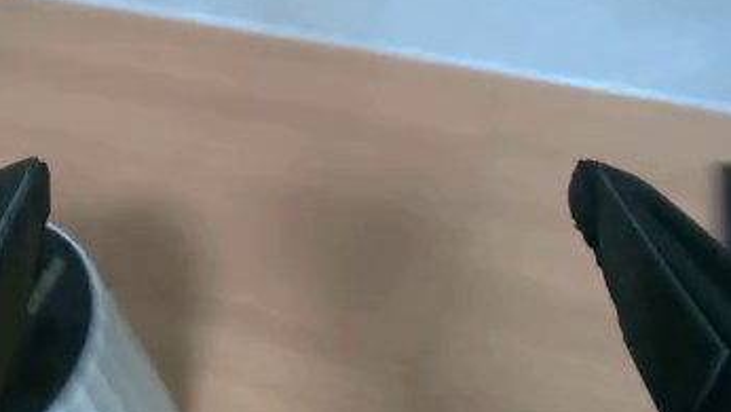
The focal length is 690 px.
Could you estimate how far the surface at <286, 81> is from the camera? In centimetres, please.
70.1
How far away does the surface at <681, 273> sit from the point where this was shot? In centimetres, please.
9.8
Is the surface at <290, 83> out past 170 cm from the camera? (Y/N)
N
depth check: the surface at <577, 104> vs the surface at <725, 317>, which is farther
surface at <577, 104>
